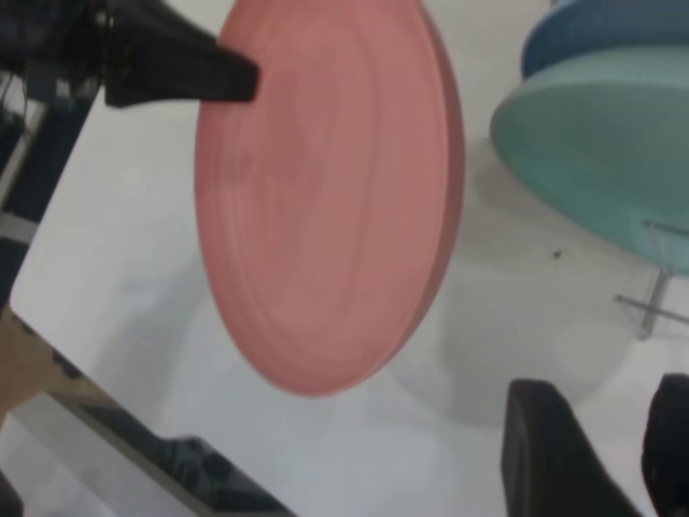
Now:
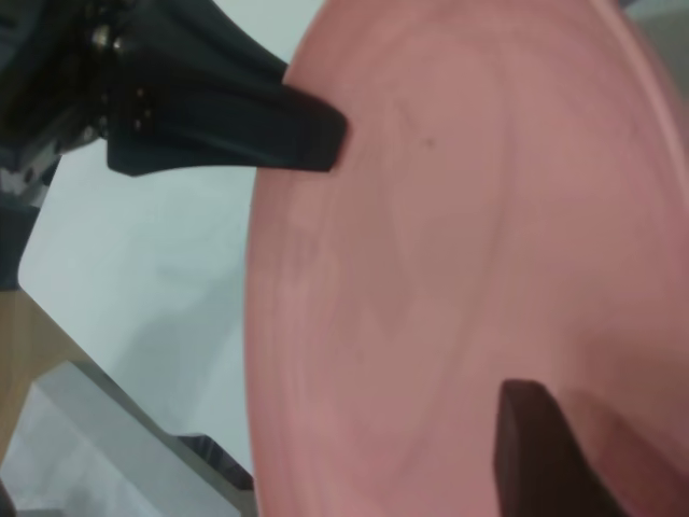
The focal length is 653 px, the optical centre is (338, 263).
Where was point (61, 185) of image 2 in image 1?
[54, 216]
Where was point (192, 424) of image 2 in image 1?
[179, 423]
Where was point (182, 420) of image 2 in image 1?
[173, 424]
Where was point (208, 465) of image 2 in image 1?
[184, 488]
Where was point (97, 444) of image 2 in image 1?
[74, 470]
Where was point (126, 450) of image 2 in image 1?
[103, 476]
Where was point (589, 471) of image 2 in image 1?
on the gripper
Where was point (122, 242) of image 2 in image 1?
[114, 267]
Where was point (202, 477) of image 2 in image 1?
[179, 499]
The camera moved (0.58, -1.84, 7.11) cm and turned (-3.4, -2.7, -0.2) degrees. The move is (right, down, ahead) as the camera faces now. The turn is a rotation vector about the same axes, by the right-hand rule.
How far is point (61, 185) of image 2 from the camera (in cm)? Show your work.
Same point in image 1: (54, 216)
Lens distortion: small
With the camera's turn undone = (54, 216) rotated by (3.4, 2.7, 0.2) degrees = (89, 177)
Shift in x = 89 - 61 = 28 px
Pixels from centre = 89 - 338 = -249 px
Depth = (focal length * move right - pixels from centre * move ahead) / shift = (653 * 0.58 - (-249) * 7.11) / 28 = (378.74 - (-1770.39)) / 28 = 2149.13 / 28 = 76.8 cm
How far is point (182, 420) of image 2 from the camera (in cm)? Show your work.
Same point in image 1: (173, 424)
Lens distortion: small
With the camera's turn undone = (173, 424) rotated by (3.4, 2.7, 0.2) degrees = (207, 381)
Shift in y = 381 - 420 = -39 px
Pixels from centre = 381 - 263 = 118 px
Depth = (focal length * move down - pixels from centre * move ahead) / shift = (653 * (-1.84) - 118 * 7.11) / (-39) = (-1201.52 - 838.98) / (-39) = -2040.5 / (-39) = 52.3 cm
